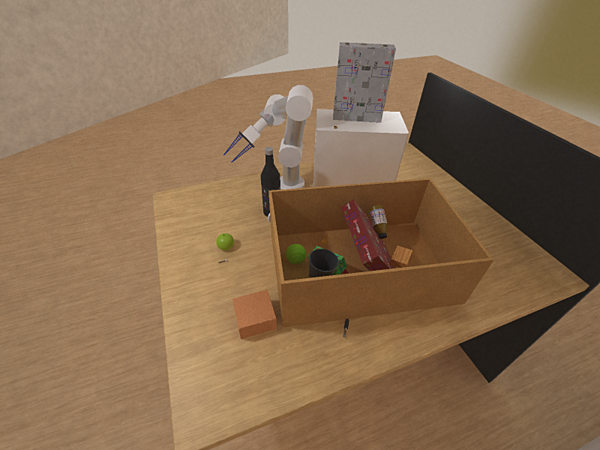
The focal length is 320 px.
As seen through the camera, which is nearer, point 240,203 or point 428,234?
point 428,234

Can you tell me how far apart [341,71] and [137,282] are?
1802 mm

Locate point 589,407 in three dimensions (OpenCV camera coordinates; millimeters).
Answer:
(1453, 918, 1602)

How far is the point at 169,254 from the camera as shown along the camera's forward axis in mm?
1175

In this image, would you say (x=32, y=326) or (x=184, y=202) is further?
(x=32, y=326)

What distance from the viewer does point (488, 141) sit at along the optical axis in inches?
52.90

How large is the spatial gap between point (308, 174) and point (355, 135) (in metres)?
0.36

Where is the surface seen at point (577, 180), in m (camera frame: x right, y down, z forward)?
(0.928, -0.149, 1.067)

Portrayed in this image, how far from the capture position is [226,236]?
1165 mm

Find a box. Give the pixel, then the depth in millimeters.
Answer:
(362, 81), 1222 millimeters

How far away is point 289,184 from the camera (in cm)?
143.1

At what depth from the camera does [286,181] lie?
1.42 meters

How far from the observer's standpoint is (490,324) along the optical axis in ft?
3.25

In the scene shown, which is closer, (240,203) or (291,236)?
(291,236)

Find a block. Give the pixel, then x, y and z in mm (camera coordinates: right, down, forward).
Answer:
(400,257), at (323, 104, 1019)

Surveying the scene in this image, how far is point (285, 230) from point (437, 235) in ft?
1.84

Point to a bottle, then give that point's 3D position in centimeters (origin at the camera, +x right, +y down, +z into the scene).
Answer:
(269, 179), at (-11.5, -17.1, 120.5)

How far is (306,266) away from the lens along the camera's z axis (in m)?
1.14

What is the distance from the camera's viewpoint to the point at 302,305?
90.5 centimetres

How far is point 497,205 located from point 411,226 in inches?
16.31
